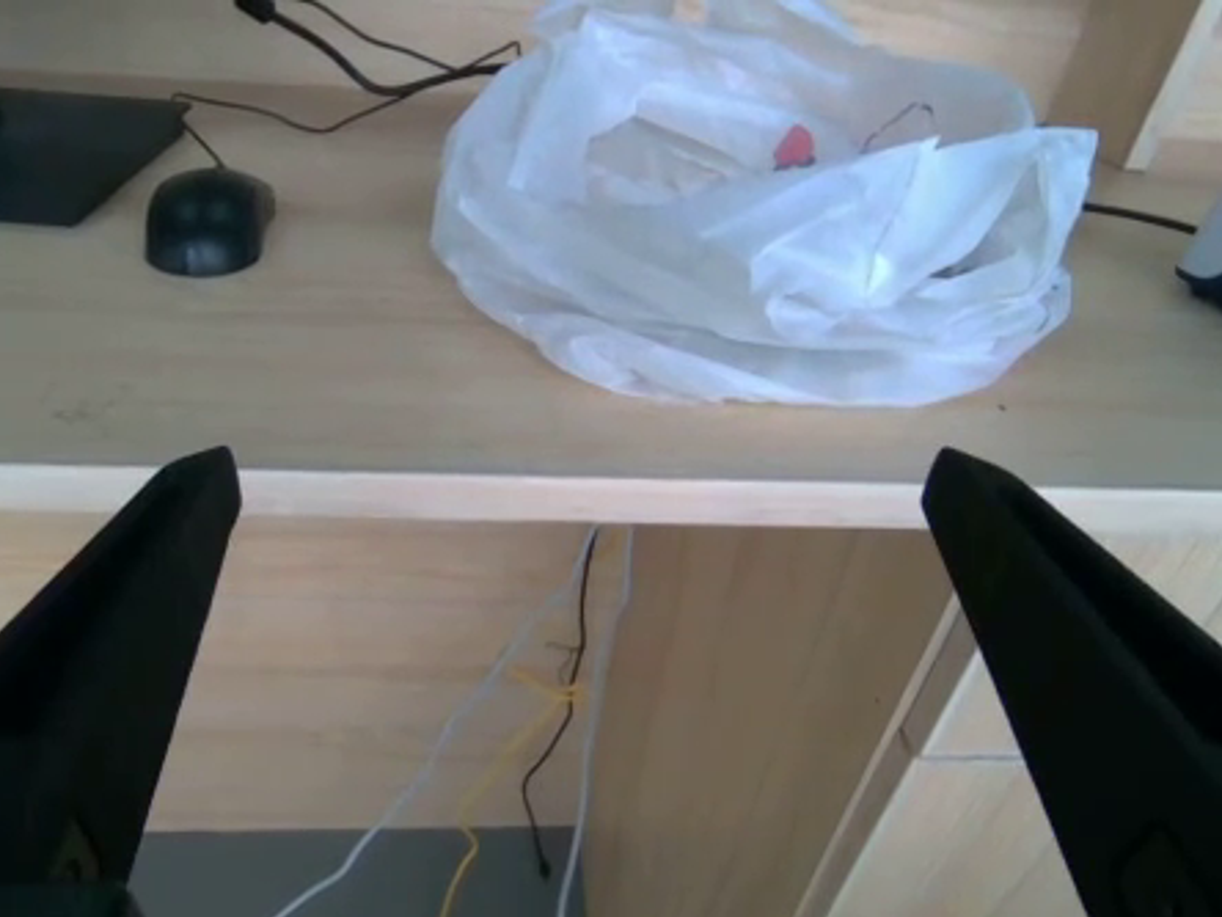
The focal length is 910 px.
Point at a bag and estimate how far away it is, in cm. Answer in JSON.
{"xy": [774, 205], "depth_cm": 30.9}
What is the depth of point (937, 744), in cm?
40.8
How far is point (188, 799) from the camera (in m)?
1.182
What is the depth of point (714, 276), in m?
0.316
